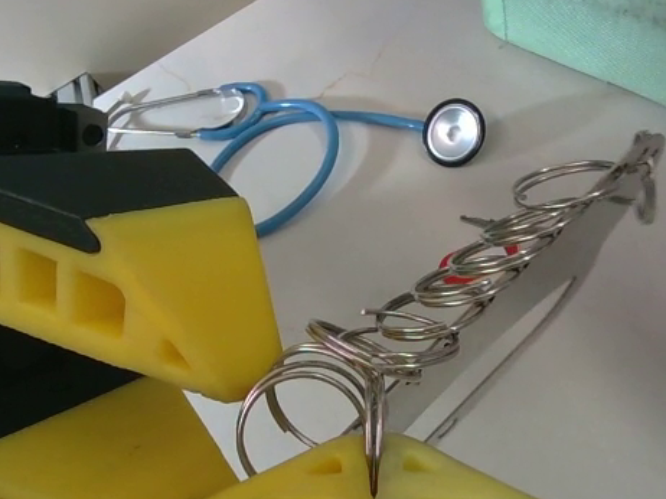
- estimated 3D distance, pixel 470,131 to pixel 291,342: 18.1 centimetres
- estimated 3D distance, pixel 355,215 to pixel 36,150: 26.9 centimetres
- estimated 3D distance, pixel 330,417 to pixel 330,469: 24.9 centimetres
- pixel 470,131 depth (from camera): 37.5 centimetres
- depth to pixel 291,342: 35.8 centimetres
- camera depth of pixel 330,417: 32.0 centimetres
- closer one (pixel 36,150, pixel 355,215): Pixel 36,150
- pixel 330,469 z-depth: 7.9 centimetres
